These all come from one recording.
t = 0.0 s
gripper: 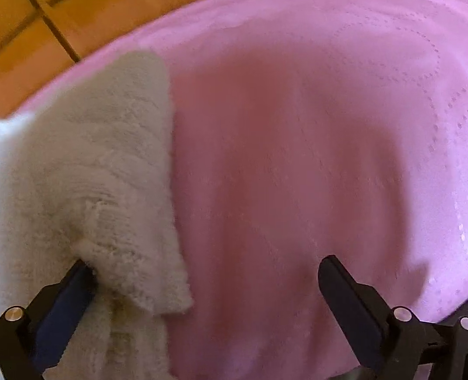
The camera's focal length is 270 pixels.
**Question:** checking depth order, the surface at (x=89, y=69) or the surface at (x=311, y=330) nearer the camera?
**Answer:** the surface at (x=311, y=330)

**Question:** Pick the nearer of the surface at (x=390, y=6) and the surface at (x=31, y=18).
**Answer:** the surface at (x=390, y=6)

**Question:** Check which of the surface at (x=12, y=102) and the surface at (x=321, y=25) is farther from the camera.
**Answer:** the surface at (x=12, y=102)

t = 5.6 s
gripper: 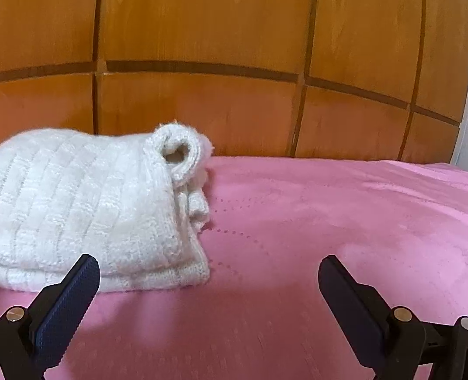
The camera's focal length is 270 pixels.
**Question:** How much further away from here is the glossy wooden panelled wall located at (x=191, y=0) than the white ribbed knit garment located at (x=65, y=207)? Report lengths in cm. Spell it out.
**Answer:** twenty centimetres

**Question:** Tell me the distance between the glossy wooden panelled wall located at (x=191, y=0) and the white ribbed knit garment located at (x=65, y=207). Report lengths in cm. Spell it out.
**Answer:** thirty-nine centimetres

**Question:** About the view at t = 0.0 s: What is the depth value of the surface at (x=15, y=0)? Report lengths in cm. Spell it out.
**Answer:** thirty centimetres

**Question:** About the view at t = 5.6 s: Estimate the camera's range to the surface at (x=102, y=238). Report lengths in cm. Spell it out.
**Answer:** fifteen centimetres

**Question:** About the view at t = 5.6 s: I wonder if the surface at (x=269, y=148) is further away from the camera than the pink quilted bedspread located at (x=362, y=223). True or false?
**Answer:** true

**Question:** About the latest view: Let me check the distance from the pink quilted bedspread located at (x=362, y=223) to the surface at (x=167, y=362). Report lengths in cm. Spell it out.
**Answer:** twenty-six centimetres

